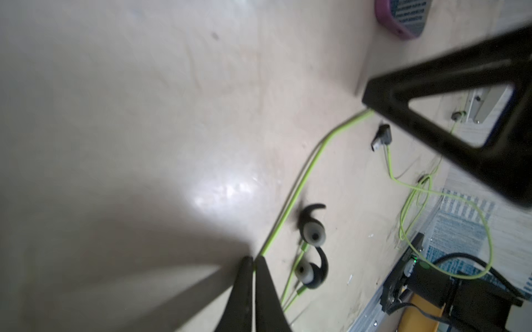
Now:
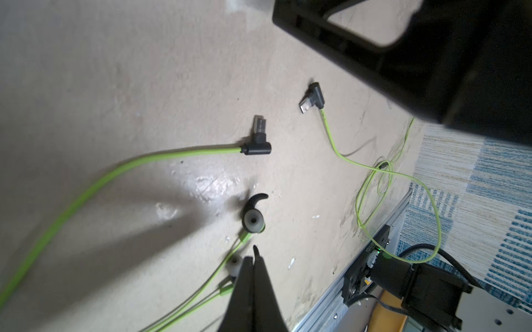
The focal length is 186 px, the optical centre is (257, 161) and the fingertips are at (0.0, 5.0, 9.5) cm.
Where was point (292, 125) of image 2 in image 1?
[365, 163]
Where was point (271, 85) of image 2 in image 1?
[355, 135]
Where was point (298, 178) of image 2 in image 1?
[362, 205]
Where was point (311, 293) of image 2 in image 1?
[359, 304]
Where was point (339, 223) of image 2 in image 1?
[385, 239]
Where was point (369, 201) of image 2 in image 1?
[409, 214]
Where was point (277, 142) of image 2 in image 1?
[353, 179]
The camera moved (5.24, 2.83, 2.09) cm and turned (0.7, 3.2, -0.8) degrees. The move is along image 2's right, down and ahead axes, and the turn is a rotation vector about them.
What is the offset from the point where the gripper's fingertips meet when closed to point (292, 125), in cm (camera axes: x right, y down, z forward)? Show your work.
Same point in image 1: (365, 163)
Lens distortion: small
Without the rotation = (365, 163) rotated by (-0.7, -3.2, 0.8) degrees = (352, 167)
Shift in x = 352 − 292 = 60 px
Pixels from centre = 352 − 257 = 95 px
Depth = (focal length × move right − pixels from centre × move ahead) ÷ shift = (186 × 5.24 − 95 × 2.09) ÷ 60 = (974.64 − 198.55) ÷ 60 = 776.09 ÷ 60 = 12.9 cm
Right of the camera ≈ 2.4 cm
Down from the camera ≈ -2.3 cm
From the fingertips = (right, down, depth) − fingertips = (2.4, -2.3, 12.9) − (0.0, 5.0, 9.5) = (2.4, -7.3, 3.4) cm
Is that point where the fingertips would close? no
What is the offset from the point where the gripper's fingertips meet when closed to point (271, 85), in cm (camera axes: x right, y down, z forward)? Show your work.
Same point in image 1: (355, 135)
Lens distortion: small
Without the rotation = (355, 135) rotated by (-0.7, -3.2, 0.8) degrees = (342, 139)
Shift in x = 342 − 271 = 71 px
Pixels from centre = 342 − 257 = 85 px
Depth = (focal length × move right − pixels from centre × move ahead) ÷ shift = (186 × 5.24 − 85 × 2.09) ÷ 71 = (974.64 − 177.65) ÷ 71 = 796.99 ÷ 71 = 11.2 cm
Right of the camera ≈ 0.9 cm
Down from the camera ≈ -4.2 cm
From the fingertips = (right, down, depth) − fingertips = (0.9, -4.2, 11.2) − (0.0, 5.0, 9.5) = (0.9, -9.2, 1.7) cm
Is that point where the fingertips would close? no
